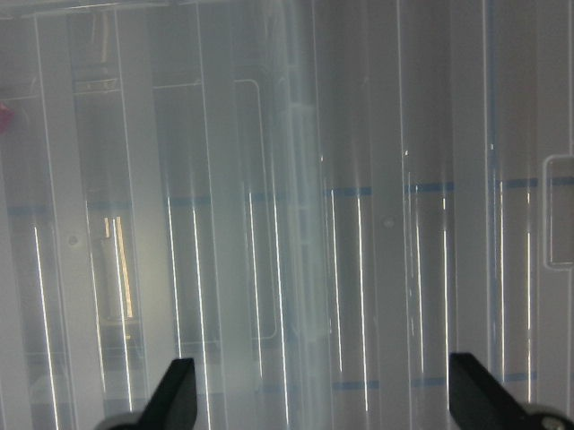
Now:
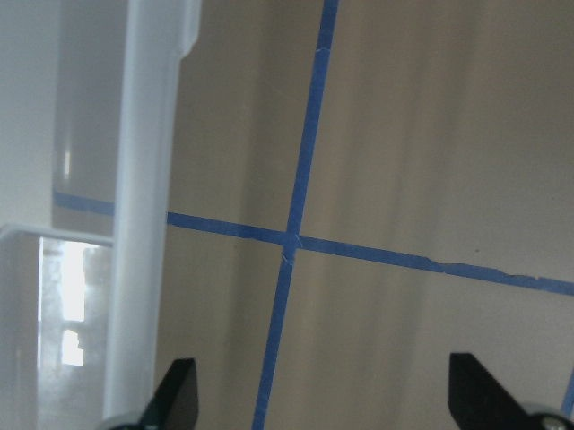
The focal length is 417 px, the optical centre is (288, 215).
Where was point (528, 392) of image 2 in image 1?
out of view
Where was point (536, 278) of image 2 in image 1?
out of view
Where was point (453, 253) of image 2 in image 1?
out of view
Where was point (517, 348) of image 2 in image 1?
out of view
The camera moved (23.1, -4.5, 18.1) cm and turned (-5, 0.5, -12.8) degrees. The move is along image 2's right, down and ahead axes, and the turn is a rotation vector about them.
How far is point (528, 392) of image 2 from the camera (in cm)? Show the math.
In image 1: out of view, so can't triangulate
Depth by eye: about 32.6 cm
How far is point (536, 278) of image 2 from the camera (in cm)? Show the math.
In image 1: out of view, so can't triangulate
Depth by eye: about 31.0 cm
